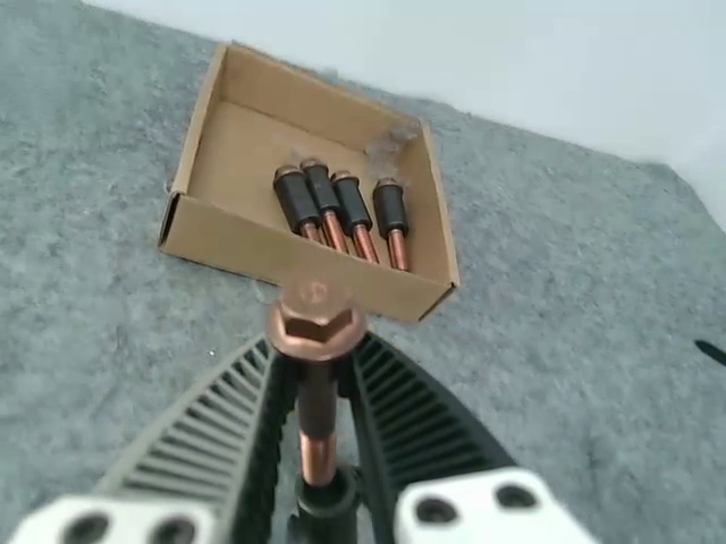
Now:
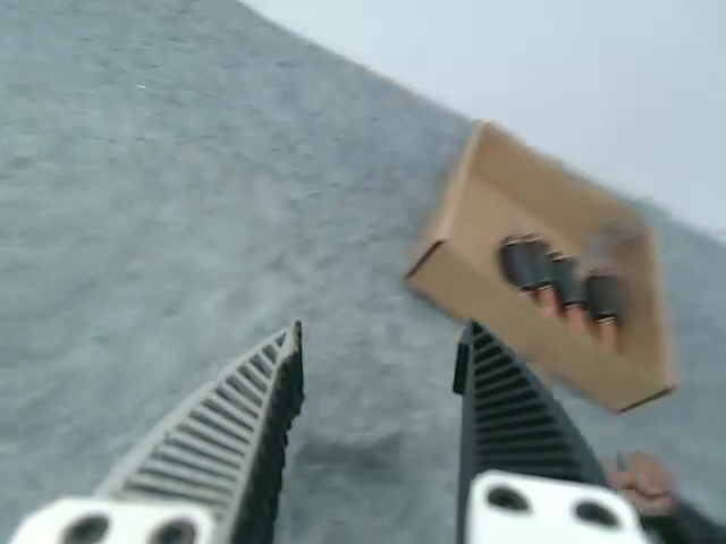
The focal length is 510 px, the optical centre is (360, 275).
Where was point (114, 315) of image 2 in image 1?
out of view
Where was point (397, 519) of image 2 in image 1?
hidden
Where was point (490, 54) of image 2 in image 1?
out of view
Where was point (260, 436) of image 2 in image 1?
on the gripper
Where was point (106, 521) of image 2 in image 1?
on the gripper
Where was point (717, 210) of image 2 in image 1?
[496, 93]
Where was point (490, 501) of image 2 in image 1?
on the gripper
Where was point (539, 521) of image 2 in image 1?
on the gripper
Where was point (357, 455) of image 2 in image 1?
hidden
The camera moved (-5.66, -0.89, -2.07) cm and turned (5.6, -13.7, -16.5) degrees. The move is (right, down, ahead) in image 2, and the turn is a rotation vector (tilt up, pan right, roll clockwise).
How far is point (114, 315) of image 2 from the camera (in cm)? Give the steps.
In image 1: out of view, so can't triangulate
Depth ≈ 20.2 cm
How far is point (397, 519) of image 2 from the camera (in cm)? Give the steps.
In image 1: hidden, so can't triangulate
Depth ≈ 19.9 cm
